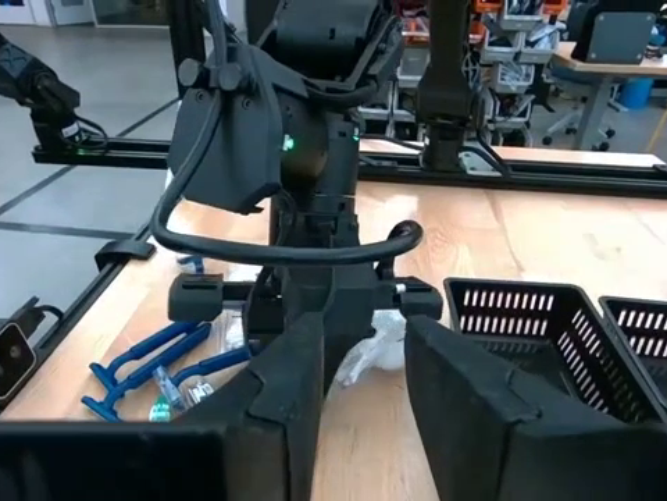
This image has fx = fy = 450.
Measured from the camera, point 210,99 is 0.206 m away.
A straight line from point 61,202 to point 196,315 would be 2.546 m long.
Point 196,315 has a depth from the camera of 0.280 m.
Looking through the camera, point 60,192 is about 2.487 m away.
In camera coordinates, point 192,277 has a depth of 0.291 m.
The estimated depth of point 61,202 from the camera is 2.392 m.
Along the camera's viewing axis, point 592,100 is 2.230 m out.
